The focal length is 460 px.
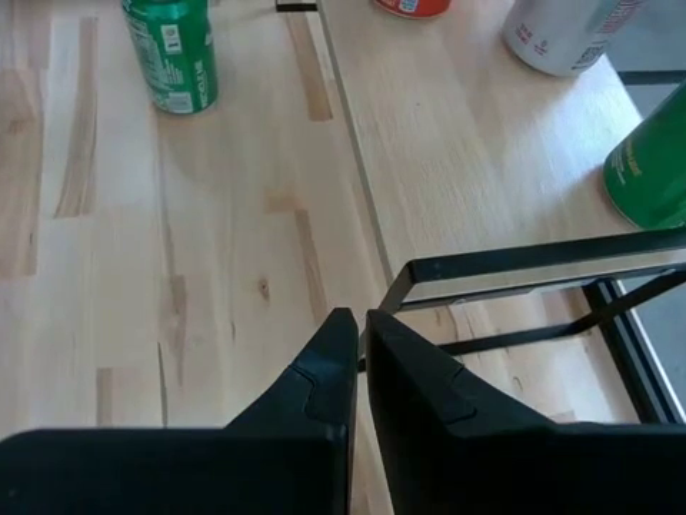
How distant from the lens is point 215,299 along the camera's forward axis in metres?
0.361

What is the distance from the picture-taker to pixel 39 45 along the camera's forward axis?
1.448ft

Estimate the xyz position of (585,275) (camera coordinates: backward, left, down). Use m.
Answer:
(-0.240, -0.123, 0.009)

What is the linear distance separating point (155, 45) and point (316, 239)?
0.649ft

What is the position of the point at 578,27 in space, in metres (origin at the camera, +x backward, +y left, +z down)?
(-0.270, -0.136, -0.133)

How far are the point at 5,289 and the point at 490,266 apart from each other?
0.347 metres

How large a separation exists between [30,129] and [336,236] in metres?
0.289

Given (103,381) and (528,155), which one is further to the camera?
(103,381)

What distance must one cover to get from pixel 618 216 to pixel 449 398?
9.78 inches

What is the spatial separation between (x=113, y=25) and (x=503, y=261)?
471 mm

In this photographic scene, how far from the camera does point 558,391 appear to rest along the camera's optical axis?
37.2 cm

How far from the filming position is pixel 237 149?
1.388ft

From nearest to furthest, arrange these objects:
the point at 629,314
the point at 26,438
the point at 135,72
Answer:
the point at 26,438 < the point at 629,314 < the point at 135,72

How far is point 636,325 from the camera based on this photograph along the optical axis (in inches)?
15.32

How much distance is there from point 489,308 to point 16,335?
0.367 metres

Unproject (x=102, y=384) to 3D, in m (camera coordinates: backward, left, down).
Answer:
(-0.323, 0.171, 0.090)

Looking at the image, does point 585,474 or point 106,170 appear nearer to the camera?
point 585,474

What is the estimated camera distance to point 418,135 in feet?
0.894

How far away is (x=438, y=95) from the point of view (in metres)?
0.288

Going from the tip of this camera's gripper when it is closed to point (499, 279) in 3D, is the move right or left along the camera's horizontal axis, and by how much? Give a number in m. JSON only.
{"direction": "right", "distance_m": 0.065}

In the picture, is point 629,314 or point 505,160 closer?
point 505,160

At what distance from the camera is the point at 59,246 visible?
359 millimetres

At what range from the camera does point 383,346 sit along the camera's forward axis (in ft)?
0.281

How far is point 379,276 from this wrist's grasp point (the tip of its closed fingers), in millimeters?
282

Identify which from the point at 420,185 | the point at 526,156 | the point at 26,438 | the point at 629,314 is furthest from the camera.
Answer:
the point at 629,314

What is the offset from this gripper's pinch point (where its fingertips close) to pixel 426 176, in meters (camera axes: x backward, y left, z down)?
(-0.151, -0.040, -0.062)

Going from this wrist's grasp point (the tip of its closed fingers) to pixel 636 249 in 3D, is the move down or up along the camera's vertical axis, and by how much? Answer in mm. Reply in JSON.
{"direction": "up", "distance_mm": 21}
